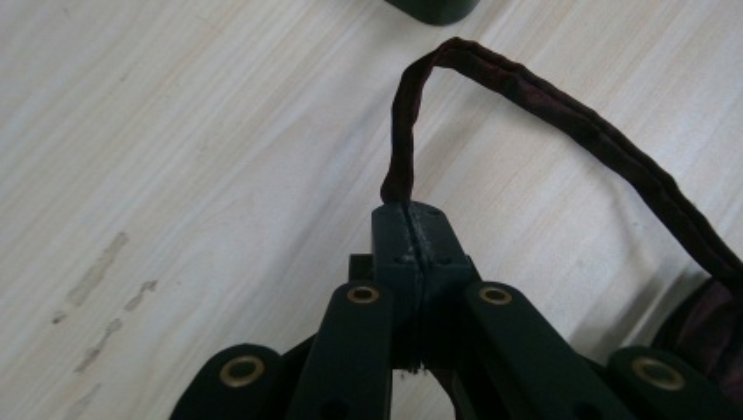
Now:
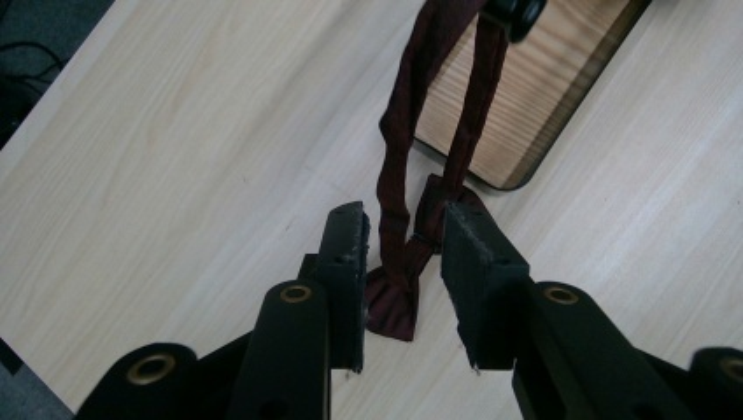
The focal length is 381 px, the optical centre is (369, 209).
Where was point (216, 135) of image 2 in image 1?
out of view
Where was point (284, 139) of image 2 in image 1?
out of view
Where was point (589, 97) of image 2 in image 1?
out of view
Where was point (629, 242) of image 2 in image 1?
[641, 88]
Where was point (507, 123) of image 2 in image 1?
out of view
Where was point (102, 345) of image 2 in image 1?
out of view
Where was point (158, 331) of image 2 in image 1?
out of view
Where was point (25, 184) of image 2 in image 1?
out of view
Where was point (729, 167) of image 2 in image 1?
out of view
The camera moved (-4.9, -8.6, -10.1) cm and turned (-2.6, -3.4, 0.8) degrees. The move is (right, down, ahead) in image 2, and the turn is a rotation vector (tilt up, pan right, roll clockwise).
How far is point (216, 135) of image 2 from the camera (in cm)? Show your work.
Match in image 1: out of view, so can't triangulate
Depth ≈ 30.8 cm
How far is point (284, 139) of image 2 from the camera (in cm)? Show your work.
Match in image 1: out of view, so can't triangulate
Depth ≈ 30.0 cm
